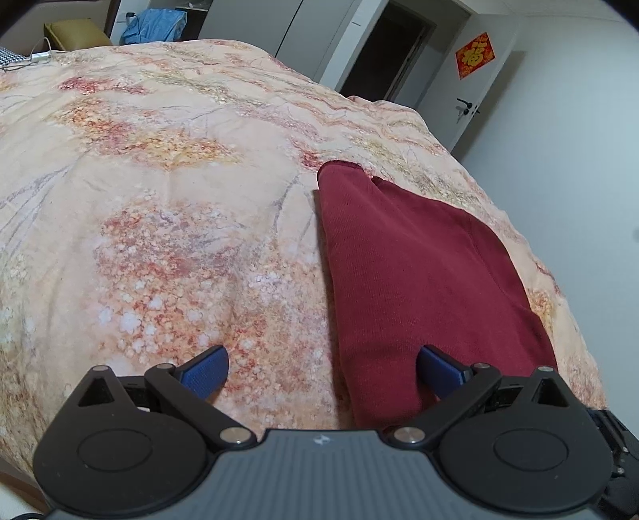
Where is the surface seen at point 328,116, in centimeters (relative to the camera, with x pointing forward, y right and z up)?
(71.2, 1.5, 42.8)

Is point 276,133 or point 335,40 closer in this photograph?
point 276,133

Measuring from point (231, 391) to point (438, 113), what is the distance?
2861mm

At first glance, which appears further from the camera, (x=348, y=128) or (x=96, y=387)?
(x=348, y=128)

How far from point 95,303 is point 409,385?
0.172m

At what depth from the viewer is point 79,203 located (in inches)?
6.34

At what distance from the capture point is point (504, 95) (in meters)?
1.929

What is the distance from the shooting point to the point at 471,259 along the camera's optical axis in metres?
0.260

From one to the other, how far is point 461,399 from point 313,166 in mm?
377

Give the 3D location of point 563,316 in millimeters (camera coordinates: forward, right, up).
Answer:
(396, 427, -70)

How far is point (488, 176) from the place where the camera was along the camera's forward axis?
207.7 centimetres

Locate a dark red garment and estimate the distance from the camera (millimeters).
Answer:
(415,272), 189 millimeters

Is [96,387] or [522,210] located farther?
[522,210]

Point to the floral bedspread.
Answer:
(167, 223)

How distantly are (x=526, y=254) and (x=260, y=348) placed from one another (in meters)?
0.610

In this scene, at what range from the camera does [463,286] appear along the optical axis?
209 millimetres

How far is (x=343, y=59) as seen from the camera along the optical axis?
89.65 inches

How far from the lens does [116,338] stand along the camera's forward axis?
125 millimetres

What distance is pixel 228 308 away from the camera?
0.170 meters
